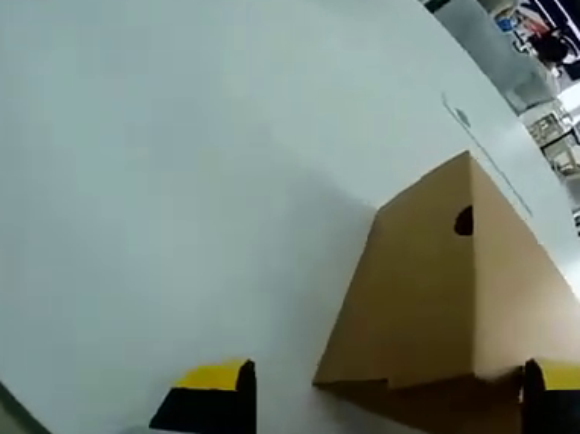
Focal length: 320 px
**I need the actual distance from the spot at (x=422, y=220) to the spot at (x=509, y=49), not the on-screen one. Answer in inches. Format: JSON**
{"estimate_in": 50.3}

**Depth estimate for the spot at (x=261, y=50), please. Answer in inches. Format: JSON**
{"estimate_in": 10.9}

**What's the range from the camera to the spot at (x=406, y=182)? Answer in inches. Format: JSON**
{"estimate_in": 11.8}

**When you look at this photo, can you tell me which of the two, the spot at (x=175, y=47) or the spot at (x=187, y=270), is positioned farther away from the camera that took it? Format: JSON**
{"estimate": "spot at (x=175, y=47)"}

